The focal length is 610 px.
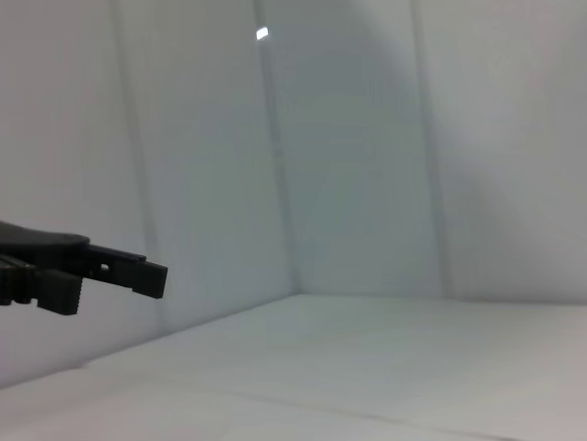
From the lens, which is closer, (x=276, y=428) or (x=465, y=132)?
(x=276, y=428)

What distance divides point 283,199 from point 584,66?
622 mm

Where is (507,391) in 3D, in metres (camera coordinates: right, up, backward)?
(0.232, -0.185, -0.662)

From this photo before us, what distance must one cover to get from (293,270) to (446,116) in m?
0.472

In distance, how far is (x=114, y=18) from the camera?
1013mm

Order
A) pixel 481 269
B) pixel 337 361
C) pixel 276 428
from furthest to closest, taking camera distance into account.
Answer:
1. pixel 481 269
2. pixel 337 361
3. pixel 276 428

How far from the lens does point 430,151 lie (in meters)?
1.085

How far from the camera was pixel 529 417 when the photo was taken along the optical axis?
0.583 m

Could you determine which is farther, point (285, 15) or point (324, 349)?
point (285, 15)

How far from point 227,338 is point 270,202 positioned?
32.5 centimetres

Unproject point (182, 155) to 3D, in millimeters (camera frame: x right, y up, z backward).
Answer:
(-203, 119, -1112)

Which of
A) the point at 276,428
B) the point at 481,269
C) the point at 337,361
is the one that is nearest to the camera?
the point at 276,428

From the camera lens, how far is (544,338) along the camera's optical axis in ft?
2.831

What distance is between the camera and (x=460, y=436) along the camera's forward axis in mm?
557

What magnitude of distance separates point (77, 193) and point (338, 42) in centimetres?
54.5

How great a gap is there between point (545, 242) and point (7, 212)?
2.746ft

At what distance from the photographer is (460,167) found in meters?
1.060

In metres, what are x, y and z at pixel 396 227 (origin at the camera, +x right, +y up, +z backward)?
(0.197, -0.013, -1.155)

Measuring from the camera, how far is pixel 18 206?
0.902 meters

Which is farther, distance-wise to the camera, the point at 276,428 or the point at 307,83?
the point at 307,83

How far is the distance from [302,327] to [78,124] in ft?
1.666

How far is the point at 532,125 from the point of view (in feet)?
3.215

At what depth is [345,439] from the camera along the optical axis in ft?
1.898
